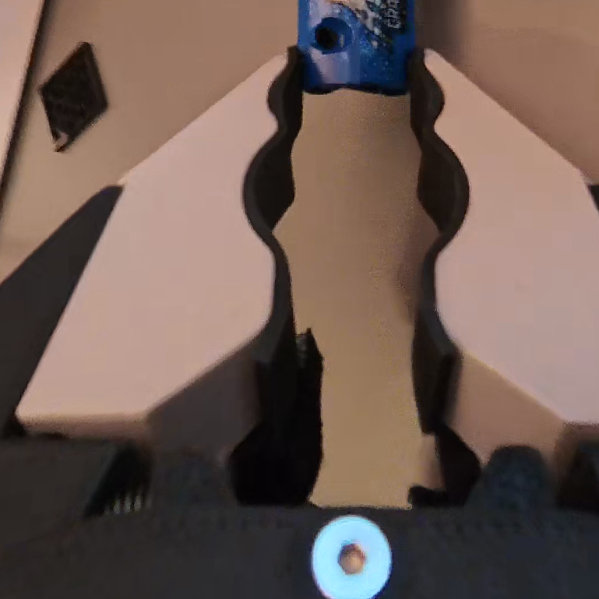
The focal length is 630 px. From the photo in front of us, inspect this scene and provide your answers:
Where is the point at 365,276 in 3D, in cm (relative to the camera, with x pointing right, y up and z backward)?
(1.8, 0.8, -16.9)

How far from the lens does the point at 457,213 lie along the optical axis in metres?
0.090

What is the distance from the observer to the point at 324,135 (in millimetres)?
175

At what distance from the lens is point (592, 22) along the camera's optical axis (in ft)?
0.417

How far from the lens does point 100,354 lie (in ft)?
0.250

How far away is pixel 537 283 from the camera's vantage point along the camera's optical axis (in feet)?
0.255

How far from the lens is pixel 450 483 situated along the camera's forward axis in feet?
0.520

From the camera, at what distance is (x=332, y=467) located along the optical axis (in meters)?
0.179

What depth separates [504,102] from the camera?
142 mm

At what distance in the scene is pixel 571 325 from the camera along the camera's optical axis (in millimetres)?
73

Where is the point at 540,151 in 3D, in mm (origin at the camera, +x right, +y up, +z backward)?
(39, 24, -94)
